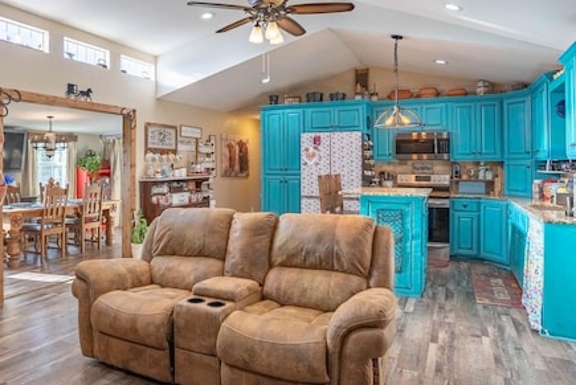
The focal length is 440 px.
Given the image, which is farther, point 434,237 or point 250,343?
point 434,237

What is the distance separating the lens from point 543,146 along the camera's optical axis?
5.59 m

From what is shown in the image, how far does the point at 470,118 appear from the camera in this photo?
6.86m

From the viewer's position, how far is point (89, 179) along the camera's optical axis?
972cm

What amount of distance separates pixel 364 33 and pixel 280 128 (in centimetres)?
260

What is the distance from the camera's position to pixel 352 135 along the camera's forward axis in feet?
23.4

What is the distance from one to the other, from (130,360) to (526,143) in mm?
5868

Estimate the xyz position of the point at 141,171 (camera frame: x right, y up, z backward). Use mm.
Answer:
(-2106, 304, -6003)

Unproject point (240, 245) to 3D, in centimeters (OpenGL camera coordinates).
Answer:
(-35, -37, -312)

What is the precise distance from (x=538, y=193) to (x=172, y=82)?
198 inches

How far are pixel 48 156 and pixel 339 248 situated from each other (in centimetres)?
847

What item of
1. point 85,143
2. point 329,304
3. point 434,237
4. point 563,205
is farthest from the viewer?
point 85,143

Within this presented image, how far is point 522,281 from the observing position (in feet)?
16.0

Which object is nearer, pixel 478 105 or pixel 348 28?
pixel 348 28

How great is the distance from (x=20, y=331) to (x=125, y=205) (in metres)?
2.56

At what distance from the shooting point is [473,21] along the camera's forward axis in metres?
4.33

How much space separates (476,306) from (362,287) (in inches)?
90.7

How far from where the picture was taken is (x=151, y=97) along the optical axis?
6.12 metres

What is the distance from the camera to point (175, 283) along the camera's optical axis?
3190 millimetres

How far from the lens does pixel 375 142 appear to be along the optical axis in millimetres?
7445

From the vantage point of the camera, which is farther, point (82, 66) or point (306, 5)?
point (82, 66)

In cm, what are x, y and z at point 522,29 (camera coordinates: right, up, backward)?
(208, 147, -409)

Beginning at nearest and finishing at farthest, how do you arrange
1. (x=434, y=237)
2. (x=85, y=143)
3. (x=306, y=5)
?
(x=306, y=5) < (x=434, y=237) < (x=85, y=143)
